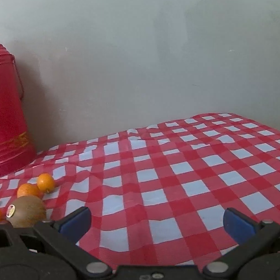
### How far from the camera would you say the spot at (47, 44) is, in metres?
0.481m

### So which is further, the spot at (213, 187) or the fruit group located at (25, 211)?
the spot at (213, 187)

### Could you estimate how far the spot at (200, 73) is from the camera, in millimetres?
557mm

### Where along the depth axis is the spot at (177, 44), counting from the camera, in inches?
20.7in

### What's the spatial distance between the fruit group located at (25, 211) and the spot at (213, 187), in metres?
0.235m

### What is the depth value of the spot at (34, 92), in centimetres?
51.3cm

